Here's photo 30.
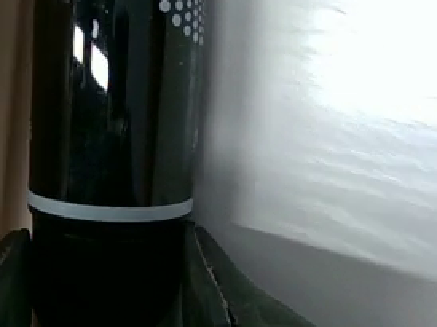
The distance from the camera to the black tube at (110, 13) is 11 cm.
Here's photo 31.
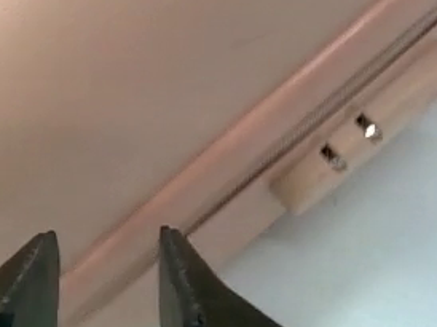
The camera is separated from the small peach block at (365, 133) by 21 cm.
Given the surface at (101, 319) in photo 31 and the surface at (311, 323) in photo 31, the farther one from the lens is the surface at (311, 323) in photo 31.
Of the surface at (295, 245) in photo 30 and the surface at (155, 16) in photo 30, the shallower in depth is the surface at (155, 16) in photo 30.
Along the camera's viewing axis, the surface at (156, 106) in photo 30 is 12 cm out.
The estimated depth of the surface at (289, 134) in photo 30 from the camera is 14 cm.
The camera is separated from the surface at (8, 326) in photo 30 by 11 cm.
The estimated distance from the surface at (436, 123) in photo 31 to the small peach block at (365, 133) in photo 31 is 11 cm.
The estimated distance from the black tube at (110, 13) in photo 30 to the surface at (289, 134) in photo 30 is 5 cm.
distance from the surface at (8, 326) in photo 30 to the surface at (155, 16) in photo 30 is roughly 6 cm
